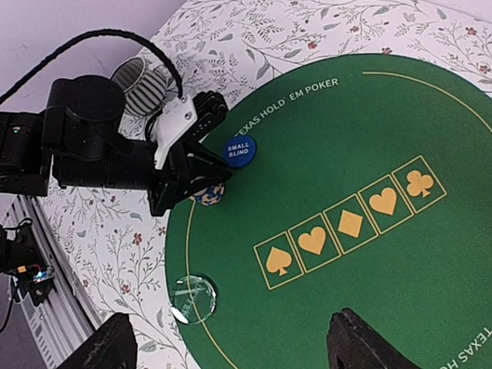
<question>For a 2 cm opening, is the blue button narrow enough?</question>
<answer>no</answer>
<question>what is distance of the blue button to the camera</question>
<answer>approx. 42.6 cm</answer>
